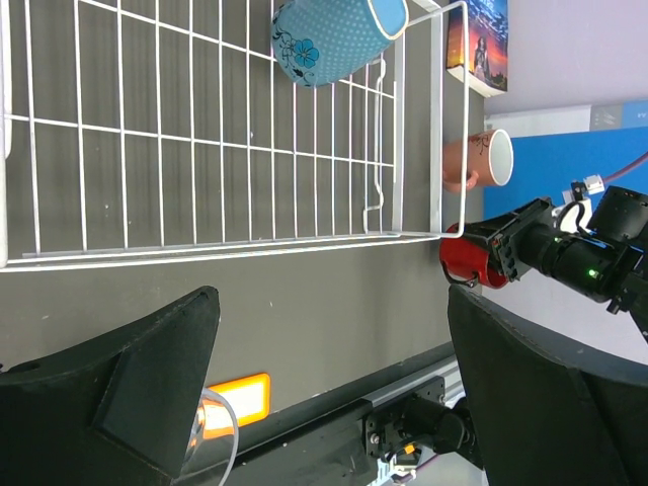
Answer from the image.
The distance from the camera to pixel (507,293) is 774mm.
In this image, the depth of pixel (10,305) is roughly 275mm.
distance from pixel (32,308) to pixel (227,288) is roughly 157mm
